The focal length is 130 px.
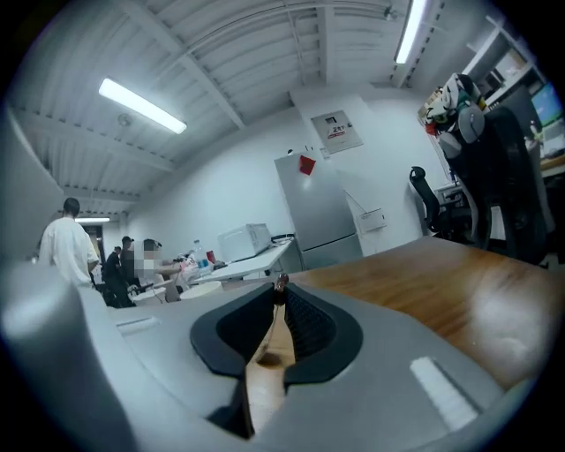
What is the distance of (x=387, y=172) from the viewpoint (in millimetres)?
1247

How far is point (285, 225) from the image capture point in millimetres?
1683

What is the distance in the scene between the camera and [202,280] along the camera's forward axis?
616 millimetres

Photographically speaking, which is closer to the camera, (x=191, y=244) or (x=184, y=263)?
(x=184, y=263)

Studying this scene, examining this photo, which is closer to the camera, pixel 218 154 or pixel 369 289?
pixel 369 289

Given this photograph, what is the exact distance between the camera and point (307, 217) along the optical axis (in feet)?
3.48

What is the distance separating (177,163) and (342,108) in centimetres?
304.7

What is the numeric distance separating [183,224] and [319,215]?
2284 millimetres

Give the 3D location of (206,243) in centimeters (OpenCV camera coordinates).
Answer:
(-120.4, 31.6, 193.6)

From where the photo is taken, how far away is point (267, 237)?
122.7 cm

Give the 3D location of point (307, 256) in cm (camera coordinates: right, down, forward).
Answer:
(20.4, 26.6, 104.3)

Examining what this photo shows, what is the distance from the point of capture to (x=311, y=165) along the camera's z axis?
3.542ft

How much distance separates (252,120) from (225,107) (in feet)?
1.78

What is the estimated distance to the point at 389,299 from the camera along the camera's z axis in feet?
0.51

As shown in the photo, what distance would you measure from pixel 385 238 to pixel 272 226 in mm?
1354

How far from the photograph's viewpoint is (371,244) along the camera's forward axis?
4.238ft

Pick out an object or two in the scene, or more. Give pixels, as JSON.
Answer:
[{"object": "thin handle", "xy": [272, 327]}]
